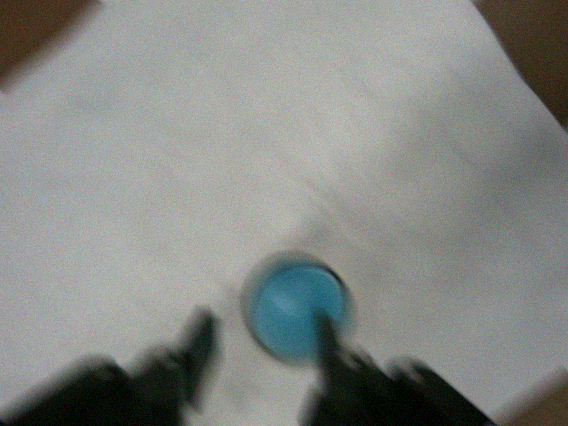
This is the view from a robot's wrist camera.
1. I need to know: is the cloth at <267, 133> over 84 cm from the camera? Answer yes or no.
no
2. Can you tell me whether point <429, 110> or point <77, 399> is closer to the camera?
point <77, 399>
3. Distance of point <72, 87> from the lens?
about 33.1 cm
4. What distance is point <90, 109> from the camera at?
about 33.3 cm
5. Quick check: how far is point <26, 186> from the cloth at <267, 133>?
about 24.3 cm
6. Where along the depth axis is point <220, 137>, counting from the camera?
about 33.9 cm
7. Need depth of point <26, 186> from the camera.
about 33.6 cm
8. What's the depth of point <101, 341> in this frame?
about 35.2 cm
